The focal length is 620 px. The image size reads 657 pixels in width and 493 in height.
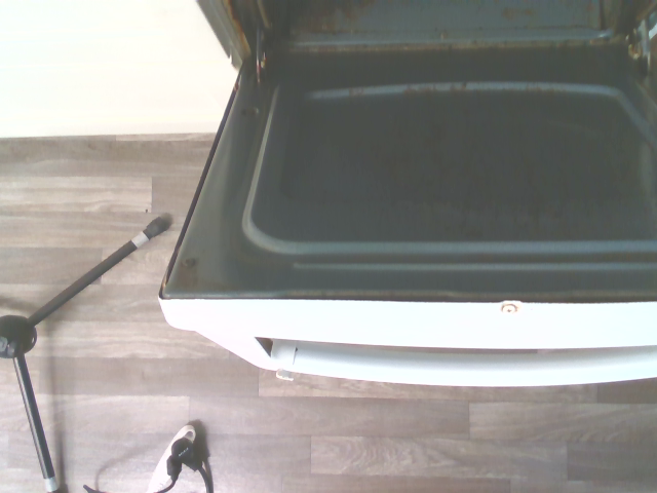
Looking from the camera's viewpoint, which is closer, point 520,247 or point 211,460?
point 520,247

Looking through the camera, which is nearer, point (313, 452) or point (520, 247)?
point (520, 247)

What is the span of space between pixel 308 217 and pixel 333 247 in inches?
1.52

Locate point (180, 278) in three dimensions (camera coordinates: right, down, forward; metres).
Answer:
(-0.102, 0.026, 0.427)

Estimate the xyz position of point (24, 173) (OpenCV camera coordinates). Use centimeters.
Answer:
(-58.8, -13.0, 121.0)

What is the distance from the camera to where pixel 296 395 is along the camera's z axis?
3.670ft

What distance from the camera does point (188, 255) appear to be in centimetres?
44.4

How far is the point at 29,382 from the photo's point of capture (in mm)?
1095

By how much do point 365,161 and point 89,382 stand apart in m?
0.85

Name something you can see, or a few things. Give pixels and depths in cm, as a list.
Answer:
- oven door (441, 169): 49.1 cm

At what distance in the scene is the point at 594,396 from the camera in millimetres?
1091

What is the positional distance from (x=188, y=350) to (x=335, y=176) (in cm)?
73.1

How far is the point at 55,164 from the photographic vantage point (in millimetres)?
1206

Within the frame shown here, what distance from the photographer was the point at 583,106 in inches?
21.07

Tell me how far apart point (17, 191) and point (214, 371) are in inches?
20.39

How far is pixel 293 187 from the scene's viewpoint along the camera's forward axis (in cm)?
48.9

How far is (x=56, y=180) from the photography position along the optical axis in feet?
3.95
